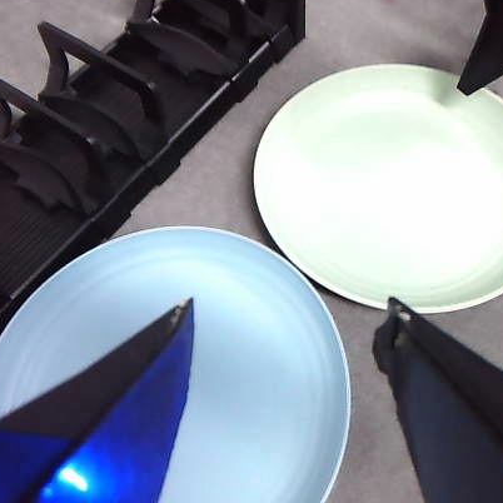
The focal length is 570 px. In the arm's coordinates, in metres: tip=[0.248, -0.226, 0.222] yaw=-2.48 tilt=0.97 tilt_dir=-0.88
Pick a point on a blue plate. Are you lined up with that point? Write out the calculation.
Blue plate: at (262, 437)
Where the gripper would land if lowered vertically: (310, 475)
Offset right in the image ≈ -0.026 m
Offset up in the image ≈ 0.020 m
Image right, in the arm's axes = (cos(yaw), sin(yaw)) = (cos(-2.48), sin(-2.48)) = (-0.789, -0.614)
Image up, in the arm's axes = (-sin(yaw), cos(yaw)) = (0.614, -0.789)
Move = offset right × image right + offset up × image up = -0.026 × (-0.789, -0.614) + 0.020 × (0.614, -0.789) = (0.033, 0.000) m
Goal = tip + move = (0.248, -0.226) + (0.033, 0.000) = (0.281, -0.226) m
Distance to move = √(0.033² + 0.000²) = 0.033 m
Lined up (within 0.02 m)? 0.033 ≥ 0.02, so no
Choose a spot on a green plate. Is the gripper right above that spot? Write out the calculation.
Green plate: at (409, 189)
Where the gripper would land if lowered vertically: (310, 475)
Offset right in the image ≈ 0.074 m
Offset up in the image ≈ 0.181 m
Image right, in the arm's axes = (cos(yaw), sin(yaw)) = (cos(-2.48), sin(-2.48)) = (-0.789, -0.614)
Image up, in the arm's axes = (-sin(yaw), cos(yaw)) = (0.614, -0.789)
Move = offset right × image right + offset up × image up = 0.074 × (-0.789, -0.614) + 0.181 × (0.614, -0.789) = (0.053, -0.188) m
Goal = tip + move = (0.248, -0.226) + (0.053, -0.188) = (0.301, -0.414) m
Distance to move = √(0.053² + (-0.188)²) = 0.195 m
Lined up (within 0.02 m)? 0.195 ≥ 0.02, so no
